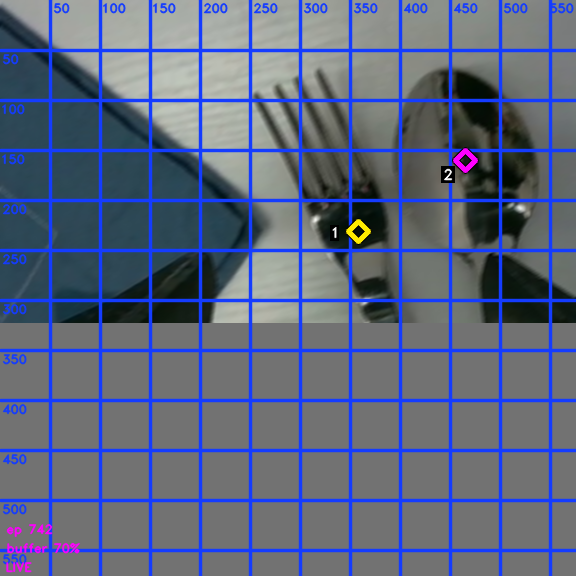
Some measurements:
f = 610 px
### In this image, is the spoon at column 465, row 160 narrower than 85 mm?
yes

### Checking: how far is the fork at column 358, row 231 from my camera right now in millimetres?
196 mm

